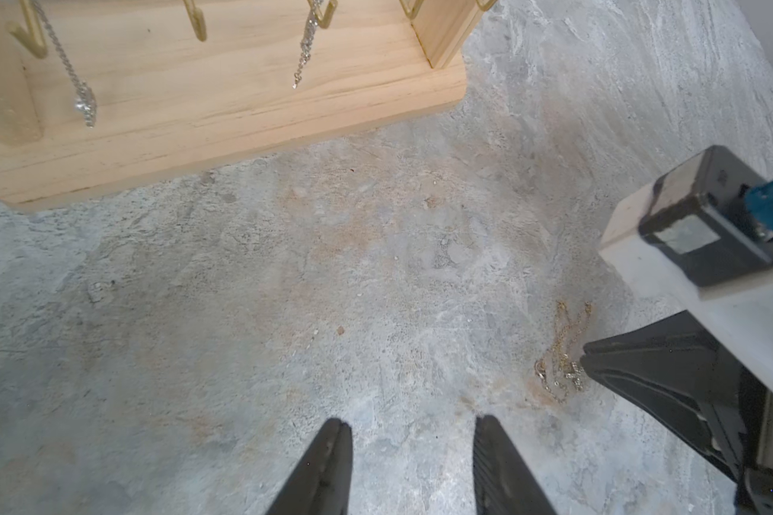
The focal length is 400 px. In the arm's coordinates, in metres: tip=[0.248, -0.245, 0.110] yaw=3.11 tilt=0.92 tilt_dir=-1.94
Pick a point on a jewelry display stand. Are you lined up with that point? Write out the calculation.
Jewelry display stand: at (198, 101)
Where the gripper would land, going straight down: (325, 403)
Gap right in the picture ≈ -0.074 m
Gap up in the picture ≈ 0.125 m
Picture right, in the arm's axes = (cos(yaw), sin(yaw)) = (cos(3.11), sin(3.11)) = (-1.000, 0.032)
Picture up, in the arm's axes = (-sin(yaw), cos(yaw)) = (-0.032, -1.000)
Move = gap right · picture right + gap up · picture up = -0.074 · (-1.000, 0.032) + 0.125 · (-0.032, -1.000) = (0.070, -0.127) m
New position = tip + move = (0.248, -0.245) + (0.070, -0.127) = (0.318, -0.372) m
Distance to move = √(0.070² + (-0.127)²) = 0.145 m
Lined up (within 0.02 m)? 0.145 ≥ 0.02, so no
